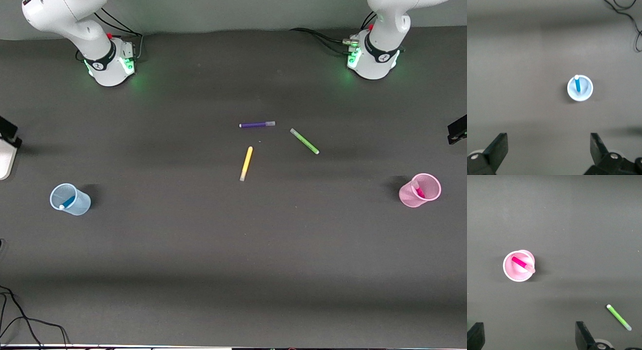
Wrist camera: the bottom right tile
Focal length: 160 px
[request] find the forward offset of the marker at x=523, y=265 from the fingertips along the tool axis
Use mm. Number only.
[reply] 311
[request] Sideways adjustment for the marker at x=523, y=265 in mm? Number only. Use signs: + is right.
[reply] -41
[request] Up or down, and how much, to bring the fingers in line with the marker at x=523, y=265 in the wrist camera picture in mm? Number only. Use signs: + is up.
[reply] 59
